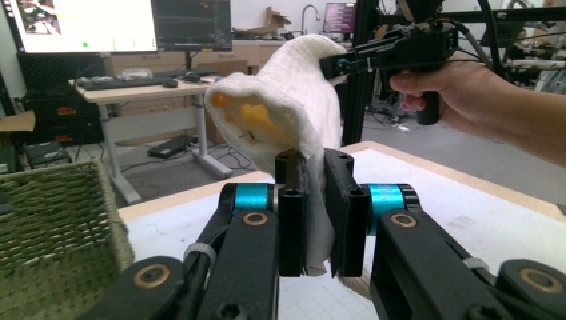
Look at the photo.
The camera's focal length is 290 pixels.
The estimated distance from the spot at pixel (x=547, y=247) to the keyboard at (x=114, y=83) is 6 ft.
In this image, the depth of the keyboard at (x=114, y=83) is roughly 5 ft.
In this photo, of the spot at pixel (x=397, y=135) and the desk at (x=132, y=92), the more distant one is the spot at pixel (x=397, y=135).
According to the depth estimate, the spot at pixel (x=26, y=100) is 7 ft from the camera.
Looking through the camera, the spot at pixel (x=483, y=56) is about 1 ft away.
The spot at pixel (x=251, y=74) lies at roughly 9 ft from the camera.
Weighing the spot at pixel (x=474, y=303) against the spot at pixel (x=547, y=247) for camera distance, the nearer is the spot at pixel (x=474, y=303).
